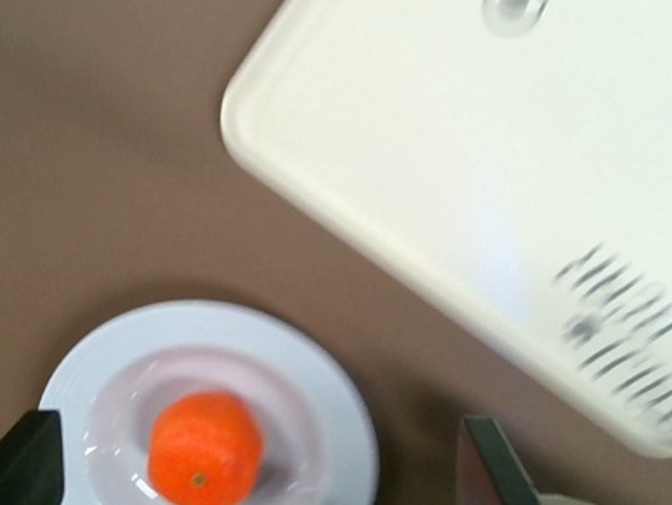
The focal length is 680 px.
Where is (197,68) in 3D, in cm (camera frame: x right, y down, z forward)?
(-8.4, -11.2, 39.6)

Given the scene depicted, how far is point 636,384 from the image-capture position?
44.6 cm

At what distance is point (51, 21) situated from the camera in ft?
1.278

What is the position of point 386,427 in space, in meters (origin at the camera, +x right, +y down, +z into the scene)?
(0.033, 0.116, 0.463)

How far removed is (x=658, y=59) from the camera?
389 millimetres

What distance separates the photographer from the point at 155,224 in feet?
1.395

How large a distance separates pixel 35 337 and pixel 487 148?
0.320 metres

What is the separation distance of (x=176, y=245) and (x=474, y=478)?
0.321 metres

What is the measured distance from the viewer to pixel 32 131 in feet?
1.340

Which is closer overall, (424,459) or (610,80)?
(610,80)

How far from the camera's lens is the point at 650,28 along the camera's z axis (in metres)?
0.385

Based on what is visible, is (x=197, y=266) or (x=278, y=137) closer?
(x=278, y=137)

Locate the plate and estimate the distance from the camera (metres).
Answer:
[334, 419], 0.432 metres

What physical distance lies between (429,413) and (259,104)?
0.757 ft

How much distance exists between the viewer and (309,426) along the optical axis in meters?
0.443

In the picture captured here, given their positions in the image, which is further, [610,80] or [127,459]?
[127,459]

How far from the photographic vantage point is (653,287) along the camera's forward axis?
42.8 centimetres

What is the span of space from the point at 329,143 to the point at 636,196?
0.619 feet
